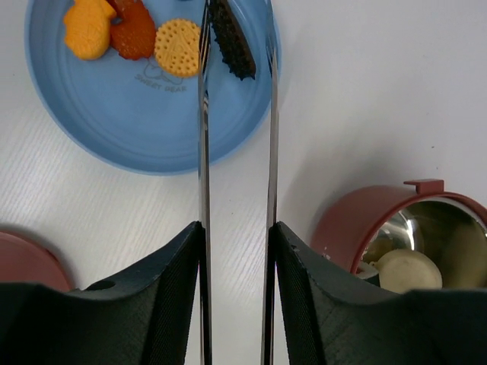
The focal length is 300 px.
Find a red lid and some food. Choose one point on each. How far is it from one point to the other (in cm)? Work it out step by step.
Red lid: pixel (26, 261), depth ≈ 25.2 cm
Food: pixel (87, 19), depth ≈ 23.1 cm
Gap in the image plane ≈ 20.6 cm
Depth gap = 25.2 - 23.1 = 2.1 cm
Total distance = √(gap in the image plane² + depth gap²) = √(20.6² + 2.1²) = 20.7 cm
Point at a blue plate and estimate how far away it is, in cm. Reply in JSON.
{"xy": [125, 110], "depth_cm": 25.7}
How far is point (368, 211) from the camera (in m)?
0.227
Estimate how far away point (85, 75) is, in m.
0.248
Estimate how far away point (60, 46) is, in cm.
23.9
